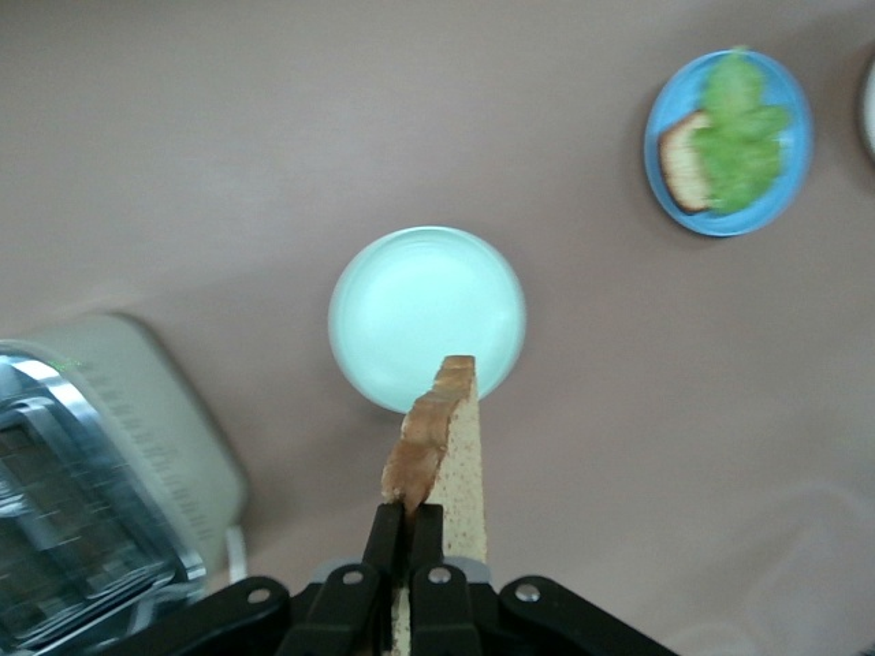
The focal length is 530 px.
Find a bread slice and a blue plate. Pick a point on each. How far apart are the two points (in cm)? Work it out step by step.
Bread slice: pixel (685, 178), depth ≈ 58.6 cm
Blue plate: pixel (429, 293), depth ≈ 56.9 cm
Gap in the image plane ≈ 31.2 cm
Depth gap = 58.6 - 56.9 = 1.7 cm
Total distance = √(gap in the image plane² + depth gap²) = √(31.2² + 1.7²) = 31.2 cm
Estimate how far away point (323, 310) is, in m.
0.557
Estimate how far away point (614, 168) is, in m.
0.588
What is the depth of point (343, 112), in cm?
52.8
